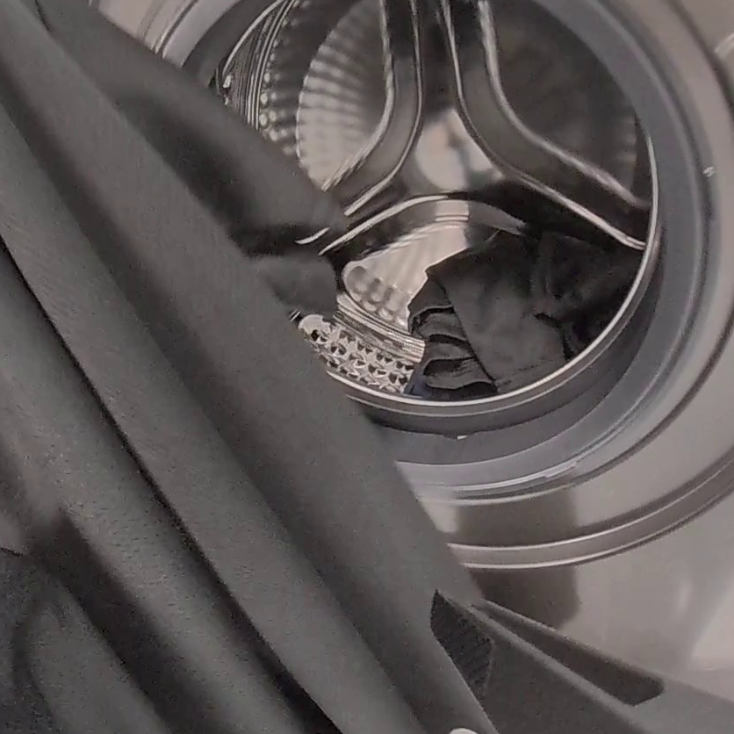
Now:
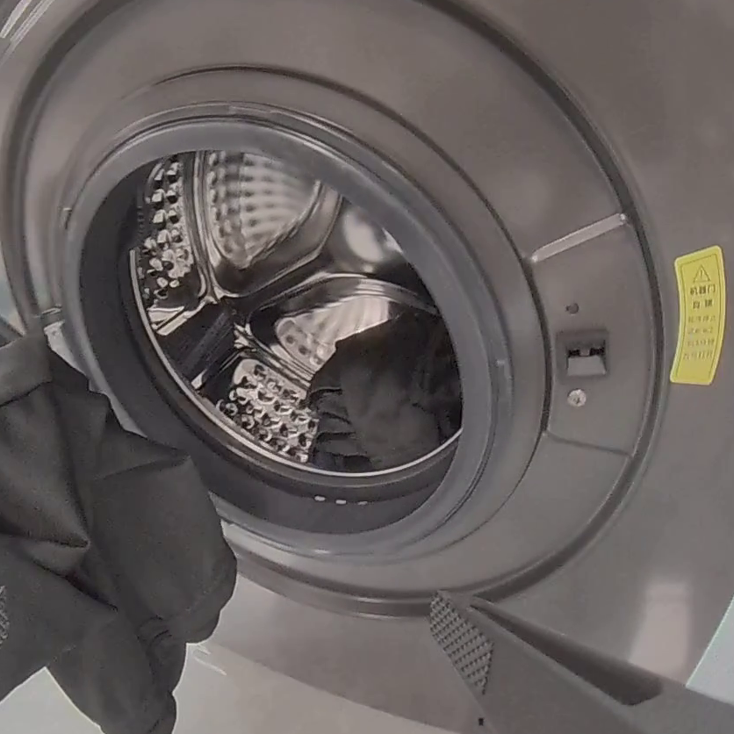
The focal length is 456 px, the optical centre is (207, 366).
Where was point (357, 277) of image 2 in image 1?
[439, 200]
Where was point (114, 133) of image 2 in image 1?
out of view
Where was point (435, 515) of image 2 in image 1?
[621, 408]
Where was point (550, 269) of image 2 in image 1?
out of view
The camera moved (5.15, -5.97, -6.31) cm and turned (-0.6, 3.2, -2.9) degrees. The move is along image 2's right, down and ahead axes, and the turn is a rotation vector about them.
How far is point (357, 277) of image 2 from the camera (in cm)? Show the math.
In image 1: (439, 200)
Lens distortion: too large to triangulate
Depth by eye ≈ 50.2 cm
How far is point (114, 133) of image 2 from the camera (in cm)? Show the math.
In image 1: out of view, so can't triangulate
Depth by eye ≈ 23.9 cm
